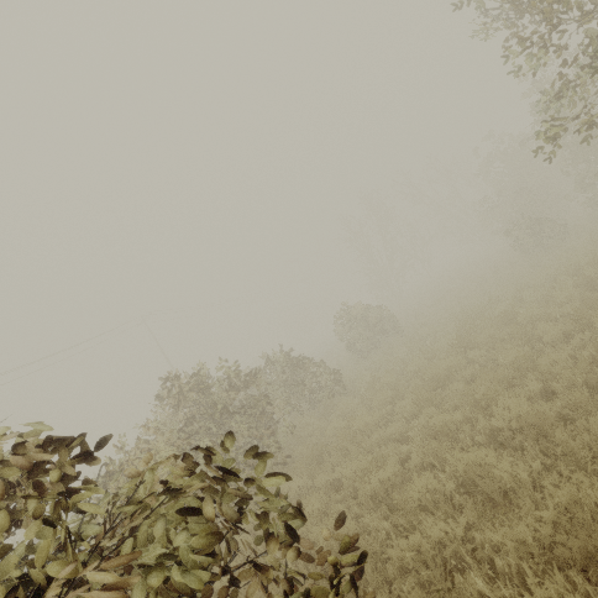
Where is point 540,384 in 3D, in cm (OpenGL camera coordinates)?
(387, -137, -638)

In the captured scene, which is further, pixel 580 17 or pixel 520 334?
pixel 520 334

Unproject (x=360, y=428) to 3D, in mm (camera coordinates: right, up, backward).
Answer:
(1387, -2923, -8995)

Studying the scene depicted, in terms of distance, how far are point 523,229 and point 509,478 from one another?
16743 mm

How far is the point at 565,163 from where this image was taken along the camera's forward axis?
1793cm

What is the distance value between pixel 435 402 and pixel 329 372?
6.44 m

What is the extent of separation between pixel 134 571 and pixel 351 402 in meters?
8.34

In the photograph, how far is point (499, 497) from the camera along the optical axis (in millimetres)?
4805

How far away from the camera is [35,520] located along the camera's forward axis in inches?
84.6

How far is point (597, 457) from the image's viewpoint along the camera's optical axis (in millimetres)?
4288

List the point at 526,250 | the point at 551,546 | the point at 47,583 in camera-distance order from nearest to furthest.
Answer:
1. the point at 47,583
2. the point at 551,546
3. the point at 526,250

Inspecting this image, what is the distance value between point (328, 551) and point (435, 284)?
32532mm

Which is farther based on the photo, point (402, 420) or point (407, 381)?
point (407, 381)

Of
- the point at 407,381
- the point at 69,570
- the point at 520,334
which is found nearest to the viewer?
the point at 69,570

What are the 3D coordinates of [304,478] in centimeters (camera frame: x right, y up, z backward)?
(11, -357, -790)

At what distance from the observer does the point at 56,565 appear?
2057 mm

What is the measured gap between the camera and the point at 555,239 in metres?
17.5

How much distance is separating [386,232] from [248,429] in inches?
1188

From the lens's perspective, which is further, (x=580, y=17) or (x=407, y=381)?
(x=407, y=381)

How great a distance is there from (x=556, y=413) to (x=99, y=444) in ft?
18.1

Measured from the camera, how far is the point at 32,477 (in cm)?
220

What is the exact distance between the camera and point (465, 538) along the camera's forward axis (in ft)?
14.6

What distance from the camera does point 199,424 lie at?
33.6ft
